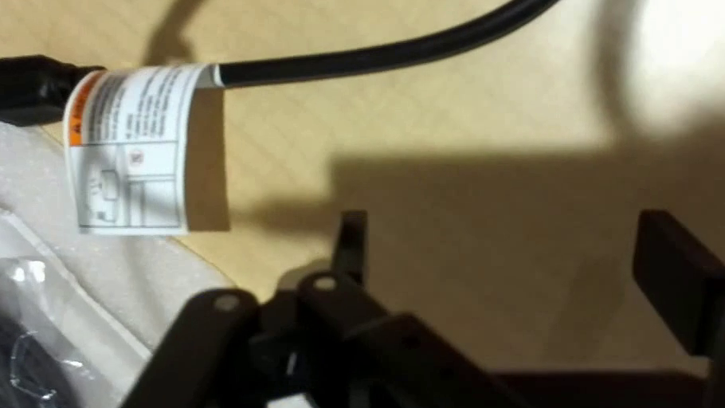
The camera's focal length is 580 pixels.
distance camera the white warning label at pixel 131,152 around 0.189 meters
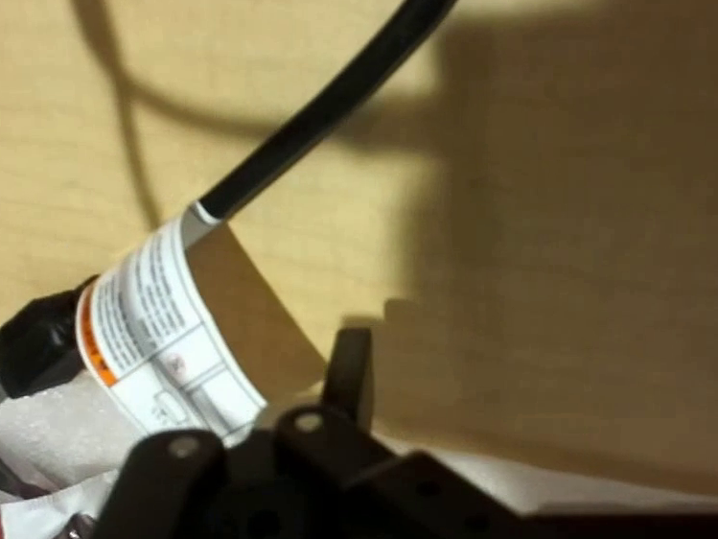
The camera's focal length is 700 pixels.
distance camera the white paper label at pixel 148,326 around 0.180 meters
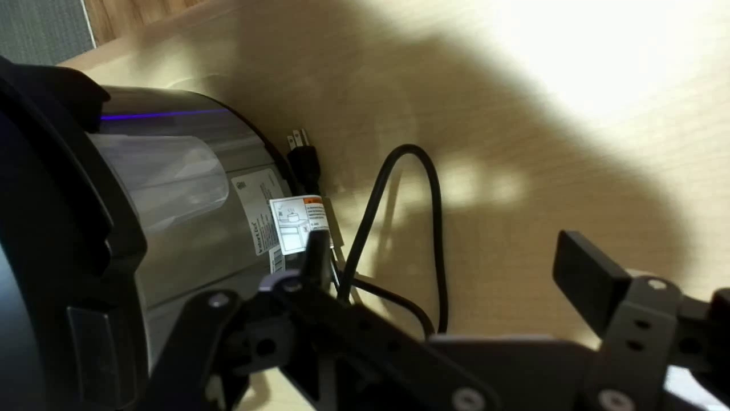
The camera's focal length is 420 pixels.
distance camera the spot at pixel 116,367 around 0.177 meters
